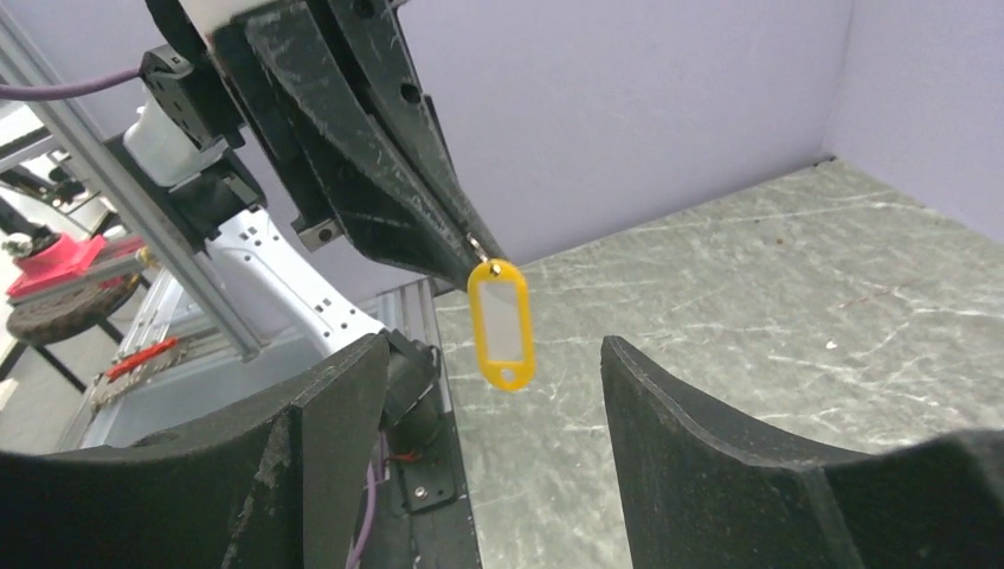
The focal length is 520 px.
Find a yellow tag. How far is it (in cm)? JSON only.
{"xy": [496, 283], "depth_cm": 18.0}
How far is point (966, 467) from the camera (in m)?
0.033
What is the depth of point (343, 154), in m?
0.184
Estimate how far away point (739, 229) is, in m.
0.762
